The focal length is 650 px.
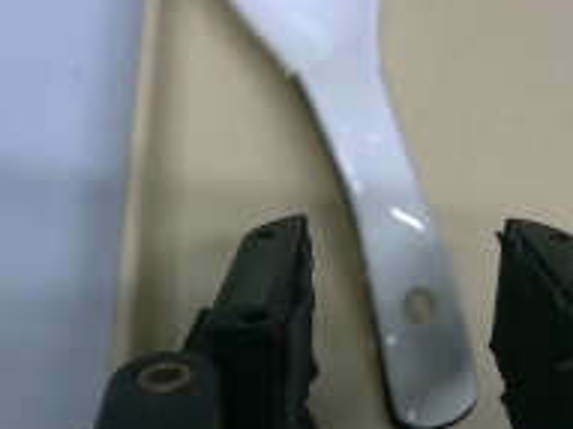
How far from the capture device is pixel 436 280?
12.0 cm

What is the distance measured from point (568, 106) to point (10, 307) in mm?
129

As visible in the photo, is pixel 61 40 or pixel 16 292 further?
pixel 61 40

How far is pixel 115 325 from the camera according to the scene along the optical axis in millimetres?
100

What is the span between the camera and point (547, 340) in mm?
79

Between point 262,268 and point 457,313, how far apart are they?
0.050 m

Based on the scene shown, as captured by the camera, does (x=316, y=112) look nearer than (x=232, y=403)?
No

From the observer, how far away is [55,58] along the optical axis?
133mm

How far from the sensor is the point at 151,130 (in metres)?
0.122

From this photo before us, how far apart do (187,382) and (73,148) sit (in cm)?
6.9

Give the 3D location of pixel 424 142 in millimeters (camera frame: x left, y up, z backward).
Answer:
(-30, 15, -140)

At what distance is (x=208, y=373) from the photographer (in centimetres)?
7.1

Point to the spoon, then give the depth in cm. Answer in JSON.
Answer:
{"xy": [346, 118], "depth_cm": 13.0}

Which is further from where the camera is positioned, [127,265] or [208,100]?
[208,100]

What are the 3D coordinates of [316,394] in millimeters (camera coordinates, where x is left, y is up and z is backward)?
(-5, -31, -109)

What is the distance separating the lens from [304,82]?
0.133 metres

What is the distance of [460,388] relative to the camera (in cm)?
11.3
